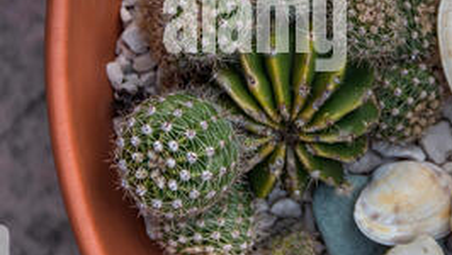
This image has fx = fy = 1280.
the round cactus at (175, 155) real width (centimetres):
4.3
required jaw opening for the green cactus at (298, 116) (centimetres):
6.0
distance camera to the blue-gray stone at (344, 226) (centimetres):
49.8
